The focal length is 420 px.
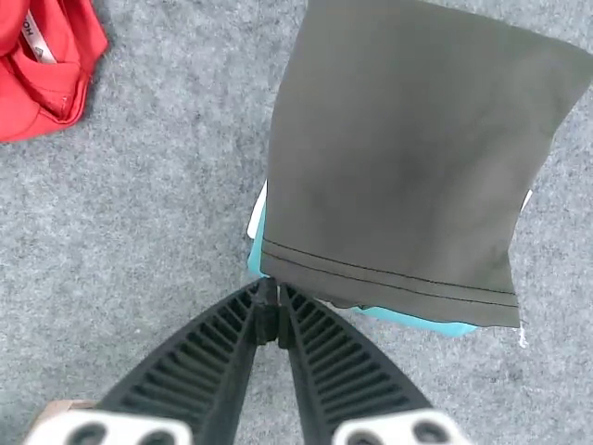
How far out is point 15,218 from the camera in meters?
0.247

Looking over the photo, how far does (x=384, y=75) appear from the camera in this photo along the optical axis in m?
0.221

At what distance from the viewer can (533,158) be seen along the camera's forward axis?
22.6cm

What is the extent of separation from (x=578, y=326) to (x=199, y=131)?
1.082ft

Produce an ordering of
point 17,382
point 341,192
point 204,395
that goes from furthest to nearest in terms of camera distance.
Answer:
1. point 17,382
2. point 341,192
3. point 204,395

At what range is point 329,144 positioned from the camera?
220mm

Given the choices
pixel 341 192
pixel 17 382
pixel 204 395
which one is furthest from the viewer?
pixel 17 382

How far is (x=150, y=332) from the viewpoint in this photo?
0.868ft

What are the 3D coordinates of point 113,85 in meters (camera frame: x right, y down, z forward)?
(-0.117, -0.083, 0.255)

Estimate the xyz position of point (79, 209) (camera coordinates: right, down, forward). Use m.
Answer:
(-0.137, -0.008, 0.255)

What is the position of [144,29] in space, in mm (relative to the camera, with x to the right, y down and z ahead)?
(-99, -119, 257)

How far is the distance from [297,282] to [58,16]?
0.190 meters

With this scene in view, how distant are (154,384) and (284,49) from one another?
241 millimetres

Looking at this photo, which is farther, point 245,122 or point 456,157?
point 245,122

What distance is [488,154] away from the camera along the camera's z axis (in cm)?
22.4

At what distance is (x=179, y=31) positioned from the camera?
0.262 meters

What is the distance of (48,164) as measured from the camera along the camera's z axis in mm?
250

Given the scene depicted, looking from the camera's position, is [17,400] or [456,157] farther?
[17,400]

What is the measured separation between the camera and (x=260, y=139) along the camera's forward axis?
276 mm

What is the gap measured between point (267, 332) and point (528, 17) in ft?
1.057

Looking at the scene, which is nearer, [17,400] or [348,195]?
[348,195]

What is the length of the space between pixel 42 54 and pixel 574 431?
46.6cm

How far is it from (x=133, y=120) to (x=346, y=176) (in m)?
0.139
